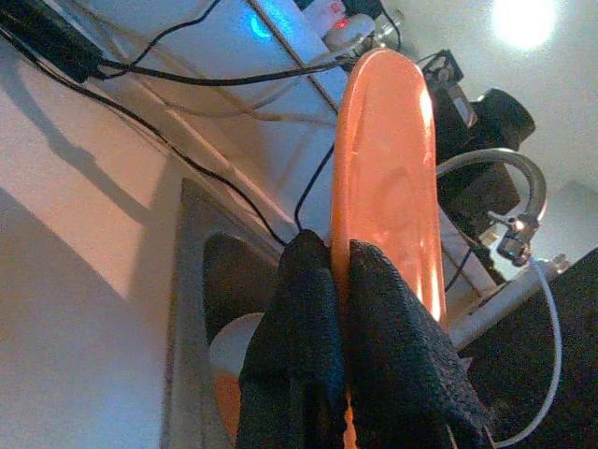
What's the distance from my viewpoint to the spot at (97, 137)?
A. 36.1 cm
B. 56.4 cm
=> A. 36.1 cm
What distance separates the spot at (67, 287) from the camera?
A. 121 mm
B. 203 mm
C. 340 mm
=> B. 203 mm
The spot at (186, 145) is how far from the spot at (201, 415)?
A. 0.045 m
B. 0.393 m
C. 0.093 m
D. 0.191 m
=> B. 0.393 m
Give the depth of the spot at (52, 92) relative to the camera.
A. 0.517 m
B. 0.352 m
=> B. 0.352 m
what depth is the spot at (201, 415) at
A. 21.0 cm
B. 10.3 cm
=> A. 21.0 cm
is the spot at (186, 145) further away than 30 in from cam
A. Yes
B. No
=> B. No
